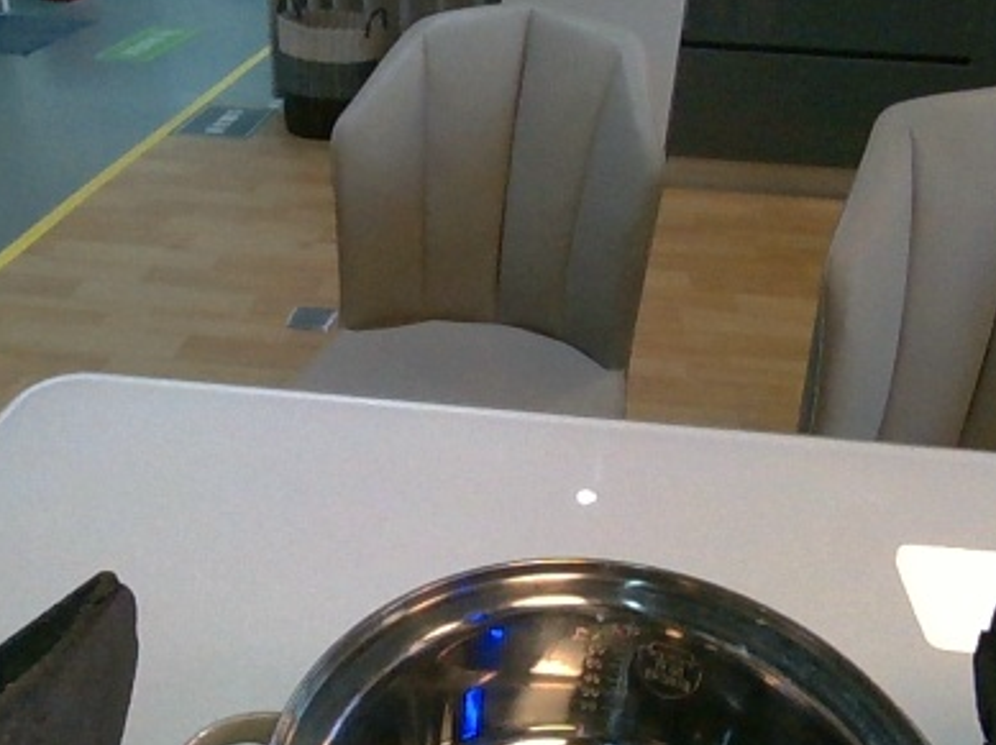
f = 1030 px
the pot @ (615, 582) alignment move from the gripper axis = right 5.8cm, down 20.9cm
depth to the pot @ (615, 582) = 42.8cm
